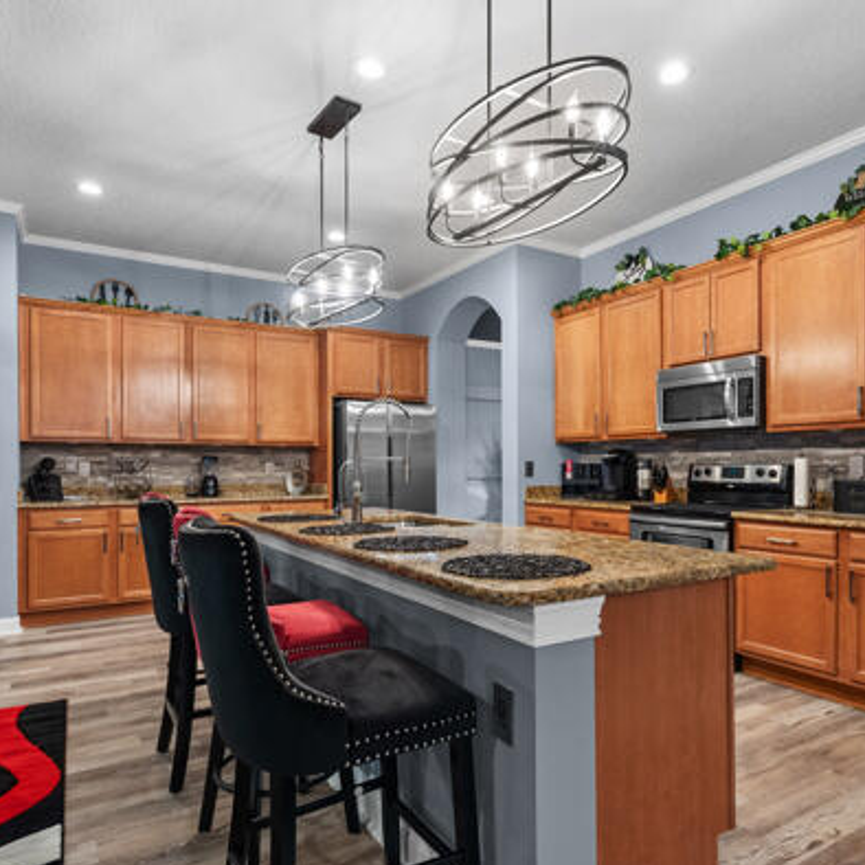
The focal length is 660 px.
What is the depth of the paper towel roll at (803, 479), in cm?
361.9
